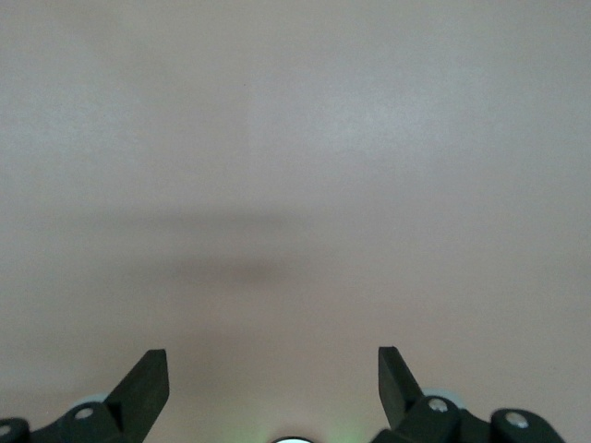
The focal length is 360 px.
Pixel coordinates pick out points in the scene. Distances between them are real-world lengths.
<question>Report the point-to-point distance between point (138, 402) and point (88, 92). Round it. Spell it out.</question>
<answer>Sixty-five centimetres</answer>
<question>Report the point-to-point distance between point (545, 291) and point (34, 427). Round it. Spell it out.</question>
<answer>One hundred three centimetres</answer>
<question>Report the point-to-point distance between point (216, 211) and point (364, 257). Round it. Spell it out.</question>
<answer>Twenty-seven centimetres</answer>
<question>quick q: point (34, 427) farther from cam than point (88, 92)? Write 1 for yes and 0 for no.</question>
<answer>1</answer>
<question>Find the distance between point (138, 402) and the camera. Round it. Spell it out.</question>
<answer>Twelve centimetres</answer>
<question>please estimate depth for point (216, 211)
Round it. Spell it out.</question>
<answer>Sixty-three centimetres</answer>
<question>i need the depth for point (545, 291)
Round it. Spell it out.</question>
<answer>Sixty-two centimetres</answer>
